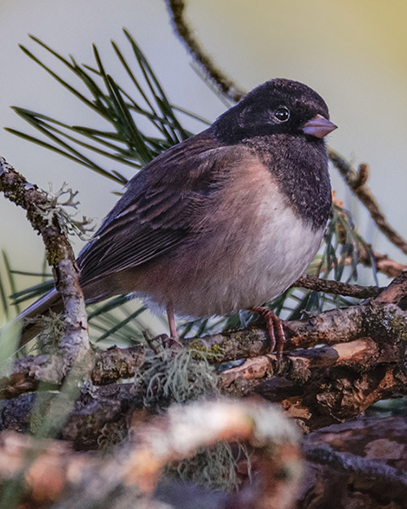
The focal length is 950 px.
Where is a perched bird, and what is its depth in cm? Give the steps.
Location: (220, 213)
Opposite edges: (24, 316), (332, 123)
Size in pixels = √((332 - 24)² + (316 - 123)²) = 363 px
Real size ≈ 12.2 cm
Depth = focal length · real size / size in pixels = 950 · 12.2 / 363 = 31.9 cm
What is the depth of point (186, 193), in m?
0.32
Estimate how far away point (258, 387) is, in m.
0.26
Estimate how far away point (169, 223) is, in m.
0.32
